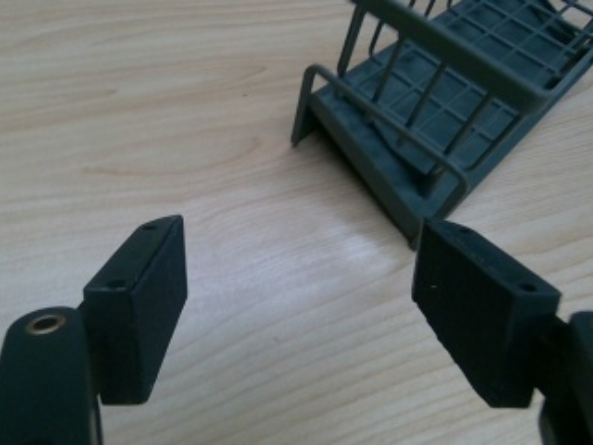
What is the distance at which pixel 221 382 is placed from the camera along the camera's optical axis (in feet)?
0.558

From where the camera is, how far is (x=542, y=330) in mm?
72

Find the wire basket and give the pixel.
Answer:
(443,102)

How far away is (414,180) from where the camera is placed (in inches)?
8.35

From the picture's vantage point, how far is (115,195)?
205 millimetres

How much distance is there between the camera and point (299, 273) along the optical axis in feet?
0.663

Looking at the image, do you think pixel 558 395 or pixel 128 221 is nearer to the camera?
pixel 558 395

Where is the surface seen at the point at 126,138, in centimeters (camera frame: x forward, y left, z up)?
(22.5, 9.8, 4.9)

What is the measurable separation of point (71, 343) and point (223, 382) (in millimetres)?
124

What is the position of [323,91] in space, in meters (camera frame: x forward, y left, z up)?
(0.221, -0.014, 0.071)

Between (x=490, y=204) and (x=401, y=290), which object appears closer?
(x=401, y=290)

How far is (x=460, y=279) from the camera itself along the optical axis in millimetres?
85

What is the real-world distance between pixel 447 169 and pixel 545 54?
0.582 ft

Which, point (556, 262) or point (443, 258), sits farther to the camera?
point (556, 262)

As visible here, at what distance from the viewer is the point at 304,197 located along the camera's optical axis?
8.87 inches

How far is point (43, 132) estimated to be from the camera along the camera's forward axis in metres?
0.216

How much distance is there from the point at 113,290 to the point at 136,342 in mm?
10

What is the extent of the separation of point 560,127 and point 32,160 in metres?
0.341
